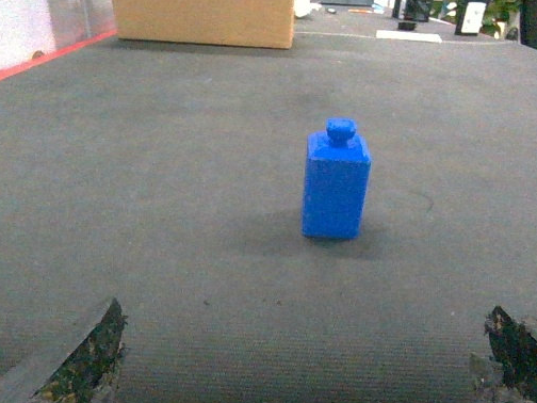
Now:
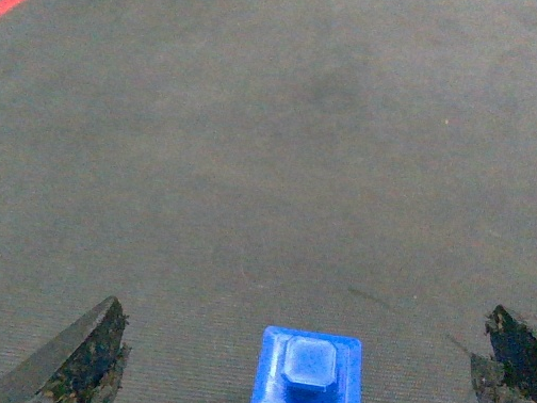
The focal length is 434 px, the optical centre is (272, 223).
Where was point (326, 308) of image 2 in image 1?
hidden
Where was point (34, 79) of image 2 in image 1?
[84, 92]
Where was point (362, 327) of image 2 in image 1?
hidden
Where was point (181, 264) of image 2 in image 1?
[230, 163]
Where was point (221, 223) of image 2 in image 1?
[251, 148]
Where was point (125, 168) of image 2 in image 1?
[173, 128]
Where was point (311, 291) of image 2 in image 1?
hidden
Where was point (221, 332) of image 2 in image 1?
[266, 186]
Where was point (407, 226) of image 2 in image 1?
[377, 151]
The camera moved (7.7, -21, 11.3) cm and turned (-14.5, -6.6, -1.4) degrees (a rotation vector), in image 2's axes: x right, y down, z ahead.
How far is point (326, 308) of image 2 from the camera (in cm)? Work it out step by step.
Match in image 1: hidden, so can't triangulate
Depth by eye ≈ 29.3 cm
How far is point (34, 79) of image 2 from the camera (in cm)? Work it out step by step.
Match in image 1: (84, 92)
Lens distortion: small
With the camera's turn undone = (84, 92) rotated by (14.5, 6.6, 1.4) degrees = (128, -36)
Shift in y = -36 - 79 = -115 px
Pixels from centre = -36 - 223 = -259 px
Depth = (focal length · move down - pixels from centre · move ahead) / shift = (434 · (-21) - (-259) · 11.3) / (-115) = (-9114 - (-2926.7)) / (-115) = -6187.3 / (-115) = 53.8 cm
